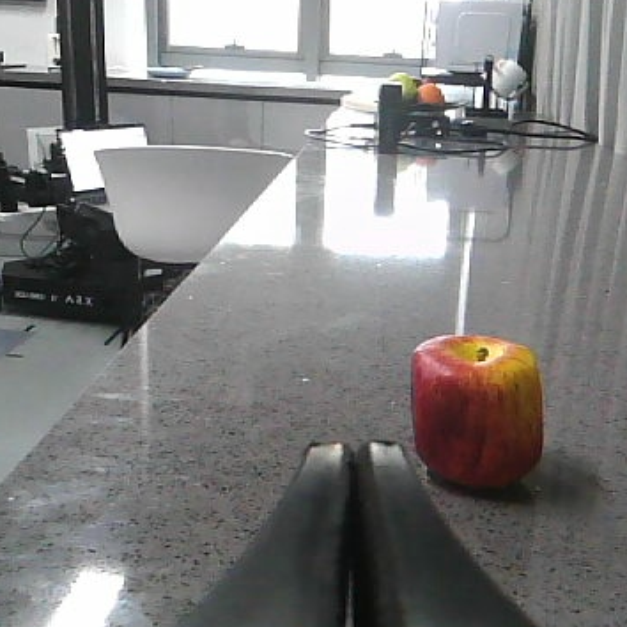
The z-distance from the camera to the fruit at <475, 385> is 40.5 cm.
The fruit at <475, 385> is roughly 6.1 cm across.
